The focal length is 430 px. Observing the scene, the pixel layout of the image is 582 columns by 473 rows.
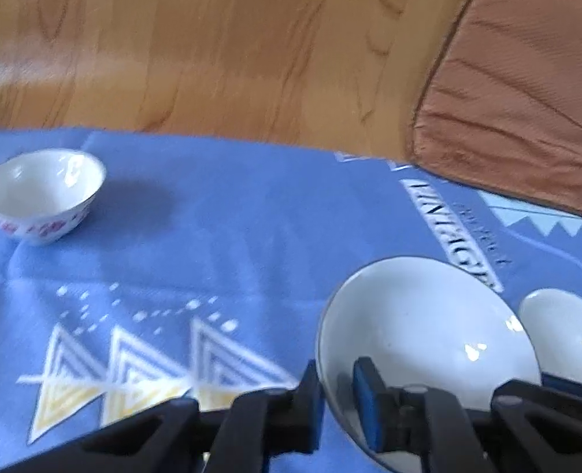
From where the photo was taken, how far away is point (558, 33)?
0.411 m

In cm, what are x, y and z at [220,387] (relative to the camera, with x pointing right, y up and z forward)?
(-3.7, -7.4, 20.4)

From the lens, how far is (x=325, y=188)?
385 mm

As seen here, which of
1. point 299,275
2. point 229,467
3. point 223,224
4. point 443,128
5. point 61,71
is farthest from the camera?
point 443,128

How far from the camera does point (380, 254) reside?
1.039 ft

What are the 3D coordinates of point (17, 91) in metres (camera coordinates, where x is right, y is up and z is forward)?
(-0.330, 0.177, 0.417)

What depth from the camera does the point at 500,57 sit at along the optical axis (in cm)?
44.1

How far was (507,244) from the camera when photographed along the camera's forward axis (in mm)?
365

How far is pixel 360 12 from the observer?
1.406 ft

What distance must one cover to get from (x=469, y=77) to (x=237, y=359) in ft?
1.393

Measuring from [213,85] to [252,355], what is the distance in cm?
34.0

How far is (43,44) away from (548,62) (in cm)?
61.3

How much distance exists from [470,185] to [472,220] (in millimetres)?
87

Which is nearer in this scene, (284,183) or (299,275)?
(299,275)

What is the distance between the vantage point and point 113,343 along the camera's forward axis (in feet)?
0.705

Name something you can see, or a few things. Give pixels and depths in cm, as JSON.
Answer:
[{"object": "blue tablecloth", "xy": [197, 248], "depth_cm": 28.8}, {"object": "small flowered bowl", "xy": [43, 195], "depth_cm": 27.8}, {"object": "brown cushion", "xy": [533, 92], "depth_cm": 46.7}]

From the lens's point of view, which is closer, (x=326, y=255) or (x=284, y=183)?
(x=326, y=255)

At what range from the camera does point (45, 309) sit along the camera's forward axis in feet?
0.729
